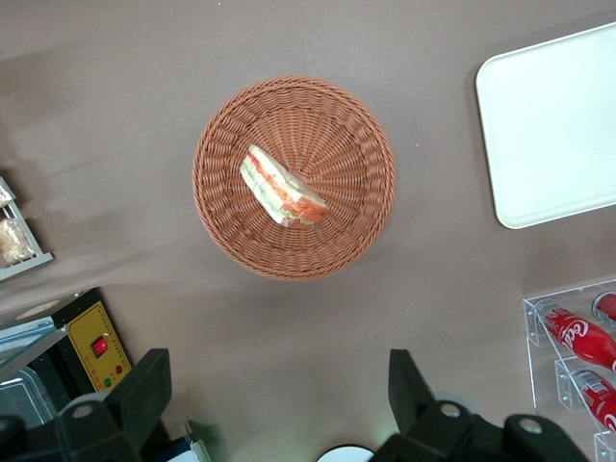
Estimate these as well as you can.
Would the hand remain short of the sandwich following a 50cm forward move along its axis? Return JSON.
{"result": false}
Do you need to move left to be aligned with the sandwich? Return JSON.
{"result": true}
